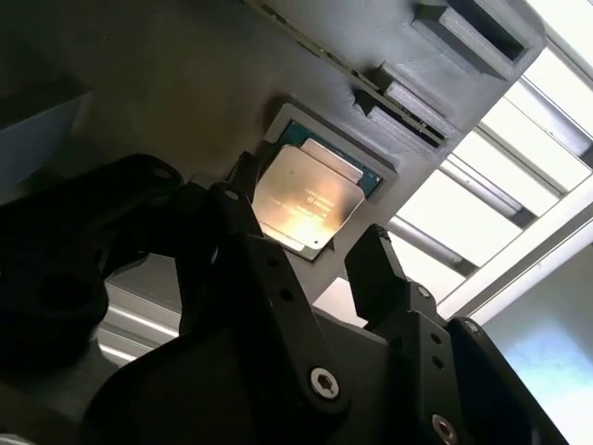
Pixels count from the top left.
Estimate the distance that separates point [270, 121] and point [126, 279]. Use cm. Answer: 11.9 centimeters
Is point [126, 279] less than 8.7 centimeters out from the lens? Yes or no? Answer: no
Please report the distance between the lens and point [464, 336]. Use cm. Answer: 10.5 centimeters
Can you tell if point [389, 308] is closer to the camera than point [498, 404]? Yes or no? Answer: no
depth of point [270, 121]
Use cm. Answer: 15.4 centimeters
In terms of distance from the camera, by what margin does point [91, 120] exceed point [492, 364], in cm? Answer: 5.7 centimeters
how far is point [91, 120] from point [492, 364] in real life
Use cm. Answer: 17.0 centimeters
